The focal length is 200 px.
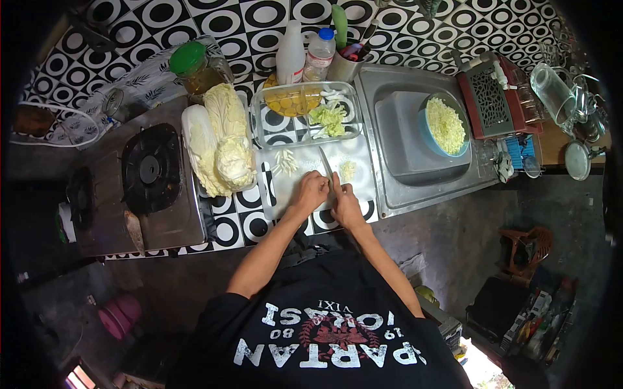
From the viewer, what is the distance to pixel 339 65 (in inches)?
17.09

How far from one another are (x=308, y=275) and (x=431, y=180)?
1.931 feet

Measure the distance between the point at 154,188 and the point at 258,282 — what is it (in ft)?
1.125

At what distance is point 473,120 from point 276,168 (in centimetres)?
80.3

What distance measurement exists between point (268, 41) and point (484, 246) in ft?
8.448

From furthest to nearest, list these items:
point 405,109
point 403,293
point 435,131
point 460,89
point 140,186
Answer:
point 460,89 → point 405,109 → point 435,131 → point 140,186 → point 403,293

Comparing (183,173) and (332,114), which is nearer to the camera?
(183,173)

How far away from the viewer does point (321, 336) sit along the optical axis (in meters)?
0.212

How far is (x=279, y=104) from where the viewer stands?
522 mm

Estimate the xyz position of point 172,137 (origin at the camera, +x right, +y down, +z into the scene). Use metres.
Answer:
(-0.335, -0.139, 0.377)

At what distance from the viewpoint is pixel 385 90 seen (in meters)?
0.590

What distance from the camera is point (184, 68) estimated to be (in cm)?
27.4

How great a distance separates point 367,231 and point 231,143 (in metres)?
0.360

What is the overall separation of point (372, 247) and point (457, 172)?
0.582 m

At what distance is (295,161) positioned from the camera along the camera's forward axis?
53.9cm

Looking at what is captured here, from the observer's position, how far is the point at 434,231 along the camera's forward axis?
148.9cm

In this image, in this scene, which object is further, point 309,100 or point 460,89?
point 460,89

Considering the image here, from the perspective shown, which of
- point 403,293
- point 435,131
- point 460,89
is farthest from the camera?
point 460,89

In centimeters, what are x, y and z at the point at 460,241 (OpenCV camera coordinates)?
(145.1, 45.4, 152.2)

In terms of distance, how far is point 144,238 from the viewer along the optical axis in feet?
1.308

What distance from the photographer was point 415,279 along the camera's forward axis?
1461 mm

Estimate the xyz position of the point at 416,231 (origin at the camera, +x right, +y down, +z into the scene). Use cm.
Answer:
(85.3, 29.3, 146.2)

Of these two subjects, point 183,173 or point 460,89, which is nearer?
point 183,173
